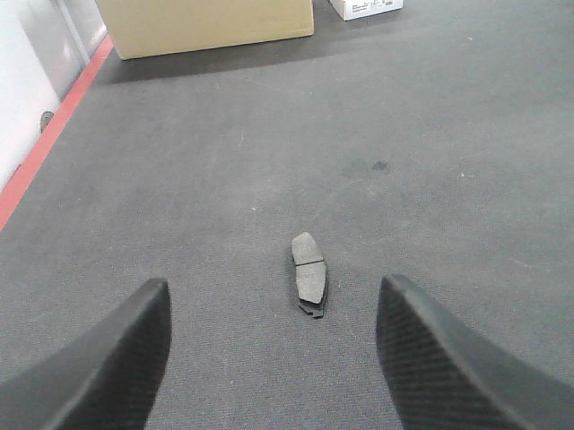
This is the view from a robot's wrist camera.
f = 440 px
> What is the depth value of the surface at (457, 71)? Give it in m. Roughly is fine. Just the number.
0.78
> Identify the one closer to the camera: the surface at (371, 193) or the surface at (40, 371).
surface at (40, 371)
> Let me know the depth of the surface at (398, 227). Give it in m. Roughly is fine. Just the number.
0.52
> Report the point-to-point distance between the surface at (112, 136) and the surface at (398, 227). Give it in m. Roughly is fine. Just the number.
0.53
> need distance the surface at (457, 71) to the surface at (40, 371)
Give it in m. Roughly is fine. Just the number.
0.83
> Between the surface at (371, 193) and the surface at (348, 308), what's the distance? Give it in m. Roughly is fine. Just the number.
0.18
